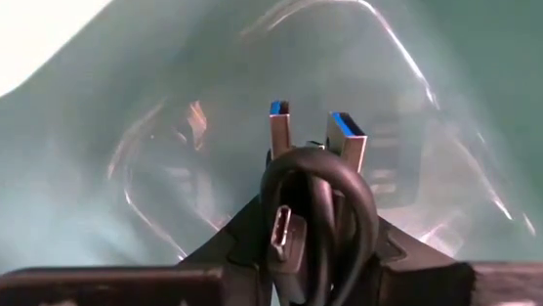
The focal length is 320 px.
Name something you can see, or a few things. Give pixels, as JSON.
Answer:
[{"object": "black cable", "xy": [314, 203]}]

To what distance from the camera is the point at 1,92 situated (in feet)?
0.33

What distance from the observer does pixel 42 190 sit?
0.11m

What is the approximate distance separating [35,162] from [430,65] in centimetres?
14.3

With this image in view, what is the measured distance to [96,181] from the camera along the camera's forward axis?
0.11 metres

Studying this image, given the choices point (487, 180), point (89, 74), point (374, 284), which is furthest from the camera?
point (487, 180)

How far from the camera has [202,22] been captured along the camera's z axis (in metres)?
0.10

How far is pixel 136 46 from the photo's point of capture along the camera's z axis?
0.10 metres

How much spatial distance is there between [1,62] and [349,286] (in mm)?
122

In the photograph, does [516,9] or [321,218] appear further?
[516,9]

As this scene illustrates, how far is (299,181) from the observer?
0.08 m

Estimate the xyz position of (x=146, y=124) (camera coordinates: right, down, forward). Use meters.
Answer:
(-0.043, -0.010, 0.109)

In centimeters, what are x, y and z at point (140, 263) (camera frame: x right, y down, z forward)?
(-4.8, 4.0, 11.7)

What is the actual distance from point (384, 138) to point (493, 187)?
2.11 inches

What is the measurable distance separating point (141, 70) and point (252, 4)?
0.143ft

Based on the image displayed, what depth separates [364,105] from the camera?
118mm

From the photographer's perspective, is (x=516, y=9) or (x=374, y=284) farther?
(x=516, y=9)

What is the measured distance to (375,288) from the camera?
63mm
